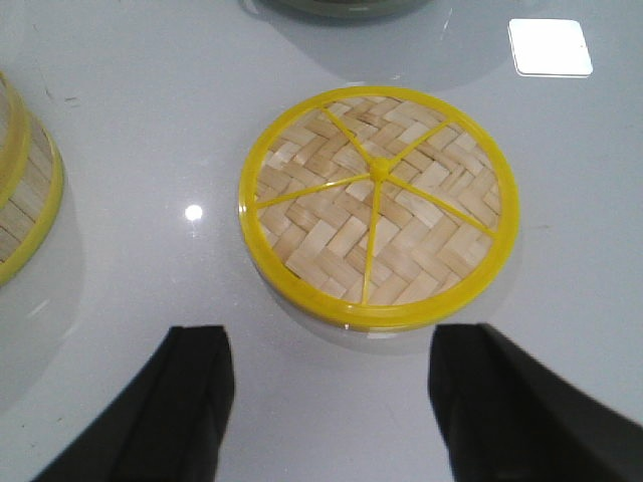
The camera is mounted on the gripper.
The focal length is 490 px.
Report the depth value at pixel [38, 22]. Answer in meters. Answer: It's about 0.504 meters away.
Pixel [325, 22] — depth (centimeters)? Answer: About 50.9 centimeters from the camera.
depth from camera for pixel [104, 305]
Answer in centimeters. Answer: 36.5 centimeters, roughly.
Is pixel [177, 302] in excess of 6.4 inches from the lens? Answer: Yep
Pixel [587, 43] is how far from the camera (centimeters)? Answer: Roughly 49.7 centimeters from the viewpoint.
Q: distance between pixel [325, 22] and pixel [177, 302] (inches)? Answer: About 12.6 inches, straight-line.
